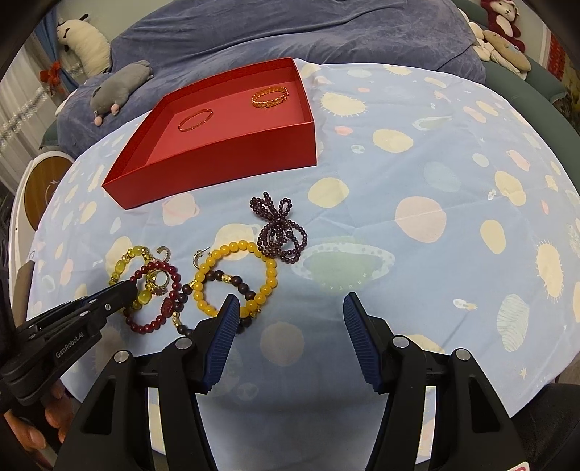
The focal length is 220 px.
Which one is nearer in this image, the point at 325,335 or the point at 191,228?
the point at 325,335

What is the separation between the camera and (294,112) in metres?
0.26

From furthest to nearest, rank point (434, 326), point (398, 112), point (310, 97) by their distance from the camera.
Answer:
1. point (310, 97)
2. point (398, 112)
3. point (434, 326)

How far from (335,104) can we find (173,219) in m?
0.24

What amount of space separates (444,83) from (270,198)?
443 millimetres

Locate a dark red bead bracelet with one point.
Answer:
(174, 279)

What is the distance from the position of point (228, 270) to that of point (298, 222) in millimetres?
65

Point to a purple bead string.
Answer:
[279,232]

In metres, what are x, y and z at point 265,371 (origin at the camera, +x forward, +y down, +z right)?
(0.128, 0.082, -0.017)

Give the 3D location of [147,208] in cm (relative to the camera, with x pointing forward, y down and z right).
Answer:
(21.6, -4.0, -16.3)

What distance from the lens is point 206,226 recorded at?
0.19 meters

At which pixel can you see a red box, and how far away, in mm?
[217,159], 183 mm

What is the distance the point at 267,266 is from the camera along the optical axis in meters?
0.16

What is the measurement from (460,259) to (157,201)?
0.977 ft

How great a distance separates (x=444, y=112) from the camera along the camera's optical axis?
0.750 ft

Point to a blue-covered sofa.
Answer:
(290,32)

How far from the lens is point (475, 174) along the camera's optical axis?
0.17 metres

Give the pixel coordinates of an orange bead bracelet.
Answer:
(236,279)

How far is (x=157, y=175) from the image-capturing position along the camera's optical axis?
188 millimetres

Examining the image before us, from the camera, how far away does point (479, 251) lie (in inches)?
5.40

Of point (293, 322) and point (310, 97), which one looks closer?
point (293, 322)

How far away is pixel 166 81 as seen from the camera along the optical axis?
68.8 centimetres
